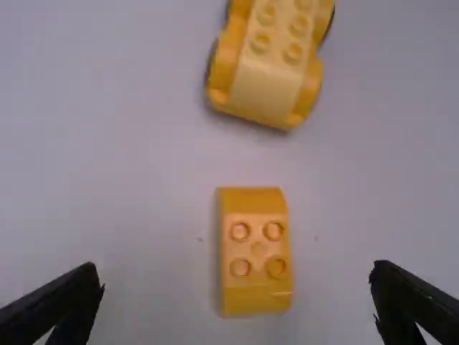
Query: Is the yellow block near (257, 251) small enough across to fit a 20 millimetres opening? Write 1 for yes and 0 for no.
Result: 0
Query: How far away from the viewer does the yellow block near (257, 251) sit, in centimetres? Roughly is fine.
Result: The yellow block near (257, 251) sits about 13 centimetres away.
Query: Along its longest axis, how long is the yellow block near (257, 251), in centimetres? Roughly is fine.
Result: It comes to about 6 centimetres.
